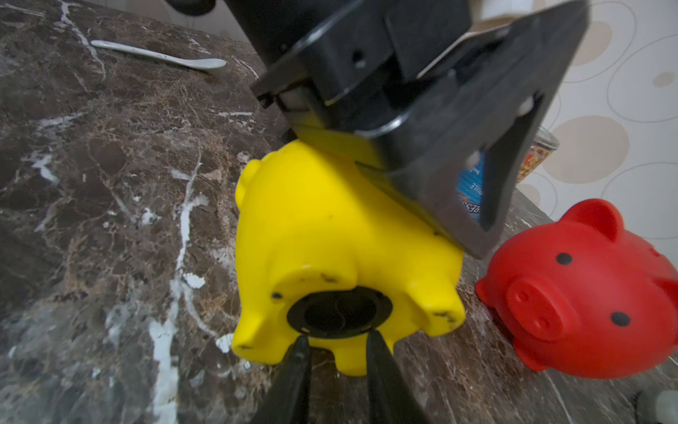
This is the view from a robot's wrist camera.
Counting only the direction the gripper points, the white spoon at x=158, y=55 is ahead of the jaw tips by 25.4 cm.
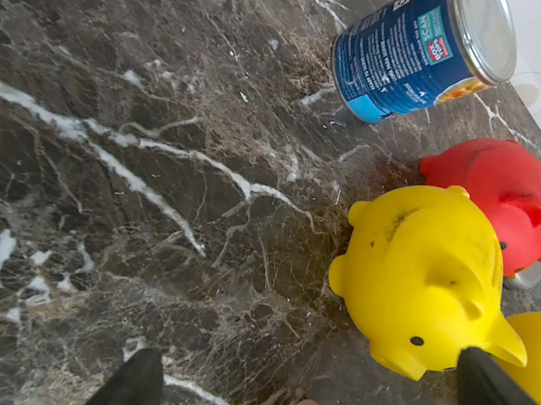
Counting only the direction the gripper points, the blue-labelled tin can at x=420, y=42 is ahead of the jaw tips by 18.6 cm.
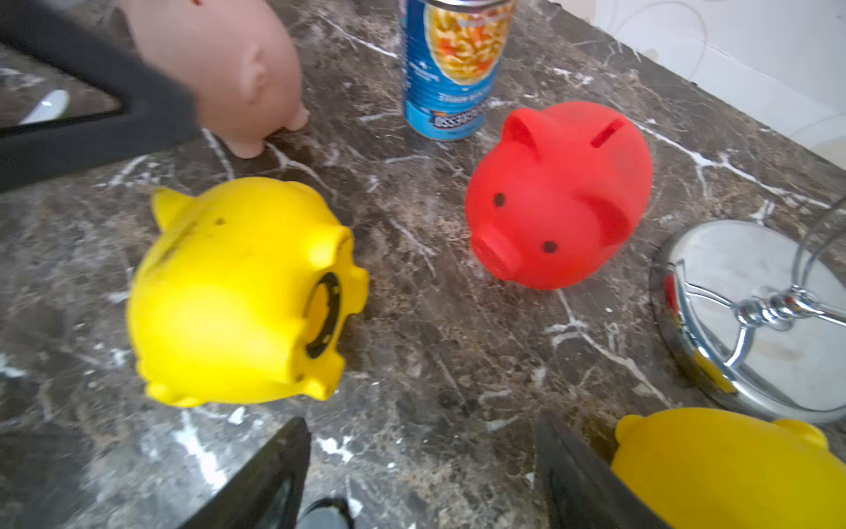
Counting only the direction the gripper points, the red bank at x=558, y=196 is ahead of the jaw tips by 8.8 cm.
